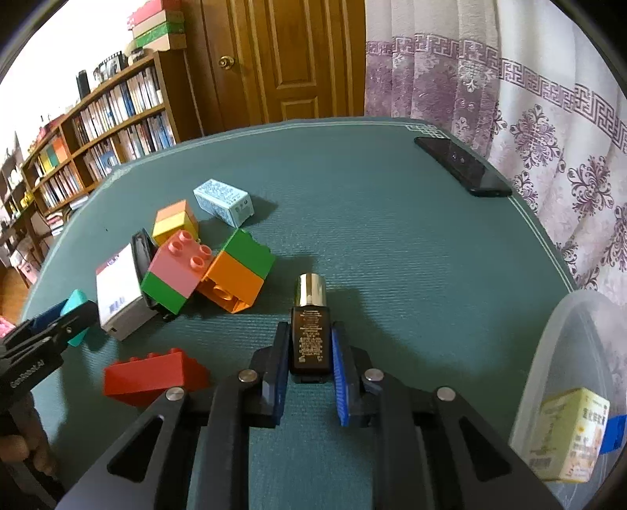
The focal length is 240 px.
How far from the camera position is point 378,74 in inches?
21.02

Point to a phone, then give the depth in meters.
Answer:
(463, 167), 0.250 meters

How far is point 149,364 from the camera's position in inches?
4.00

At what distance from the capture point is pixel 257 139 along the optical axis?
0.361 m

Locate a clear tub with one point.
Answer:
[568,353]

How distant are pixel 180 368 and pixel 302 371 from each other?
61 millimetres

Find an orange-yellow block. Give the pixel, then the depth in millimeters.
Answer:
(174, 222), 175 millimeters

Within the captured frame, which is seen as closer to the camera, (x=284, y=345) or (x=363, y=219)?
(x=284, y=345)

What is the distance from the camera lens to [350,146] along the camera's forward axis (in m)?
0.312

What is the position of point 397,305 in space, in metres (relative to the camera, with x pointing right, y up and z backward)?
(0.056, -0.024, -0.147)

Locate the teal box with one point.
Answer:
[76, 302]

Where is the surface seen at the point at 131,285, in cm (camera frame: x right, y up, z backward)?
(-13.4, -1.3, -14.5)

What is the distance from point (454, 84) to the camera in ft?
0.993

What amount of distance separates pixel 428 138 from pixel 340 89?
0.871 meters

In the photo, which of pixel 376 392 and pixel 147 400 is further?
pixel 147 400

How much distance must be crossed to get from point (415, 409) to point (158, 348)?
16.1cm

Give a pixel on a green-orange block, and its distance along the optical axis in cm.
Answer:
(239, 267), 13.6 cm

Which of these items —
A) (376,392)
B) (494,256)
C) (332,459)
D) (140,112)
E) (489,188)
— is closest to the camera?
(376,392)

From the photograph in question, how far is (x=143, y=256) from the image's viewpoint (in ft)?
0.529

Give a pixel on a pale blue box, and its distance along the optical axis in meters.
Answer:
(223,202), 0.196 meters

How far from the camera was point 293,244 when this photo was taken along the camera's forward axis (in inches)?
7.48

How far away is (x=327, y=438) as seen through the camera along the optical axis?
10.1 centimetres

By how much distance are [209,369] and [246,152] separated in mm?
312
